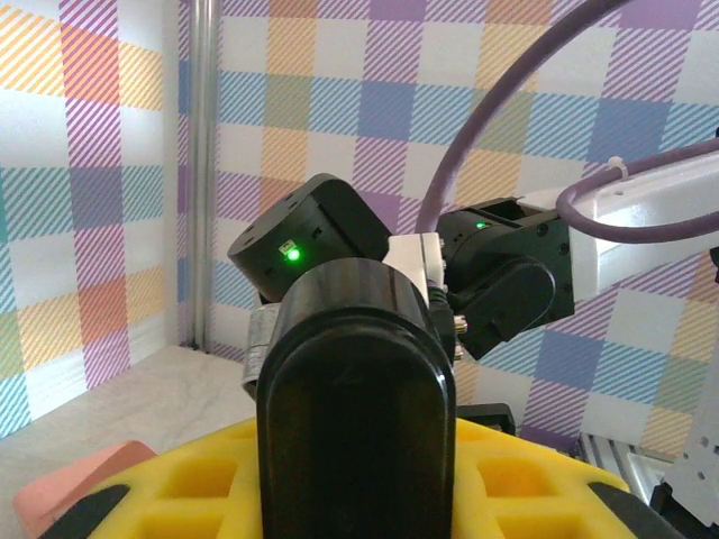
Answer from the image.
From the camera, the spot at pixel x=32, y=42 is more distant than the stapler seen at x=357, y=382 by 0.461 m.
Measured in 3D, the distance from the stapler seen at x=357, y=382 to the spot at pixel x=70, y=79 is 0.684 m.
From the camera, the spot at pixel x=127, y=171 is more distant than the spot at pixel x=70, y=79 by 0.115 m.
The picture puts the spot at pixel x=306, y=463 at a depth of 0.058 m.
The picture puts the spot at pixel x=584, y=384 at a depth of 0.703 m.
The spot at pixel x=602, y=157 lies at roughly 0.635 m from the camera.
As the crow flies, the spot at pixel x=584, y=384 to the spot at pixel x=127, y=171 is 0.799 m.
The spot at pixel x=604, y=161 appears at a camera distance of 0.635 m.
